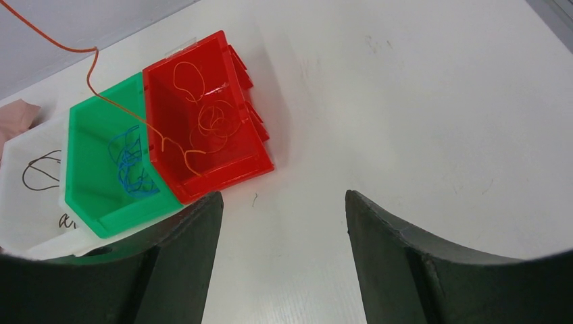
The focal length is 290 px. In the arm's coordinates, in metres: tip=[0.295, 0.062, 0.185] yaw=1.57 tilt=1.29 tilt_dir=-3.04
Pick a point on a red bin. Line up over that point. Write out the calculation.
Red bin: pixel (197, 80)
Going straight down, the gripper lands at: (338, 239)
Gap right in the image ≈ -0.175 m
Gap up in the image ≈ 0.219 m
Image right, in the arm's axes = (cos(yaw), sin(yaw)) = (cos(1.57), sin(1.57)) = (0.001, 1.000)
Image up, in the arm's axes = (-sin(yaw), cos(yaw)) = (-1.000, 0.001)
Move = gap right × image right + gap up × image up = -0.175 × (0.001, 1.000) + 0.219 × (-1.000, 0.001) = (-0.219, -0.175) m
New position = tip + move = (0.295, 0.062) + (-0.219, -0.175) = (0.076, -0.113) m
Distance to move = √((-0.219)² + (-0.175)²) = 0.280 m
Lined up before the move (within 0.02 m)? 0.280 ≥ 0.02, so no
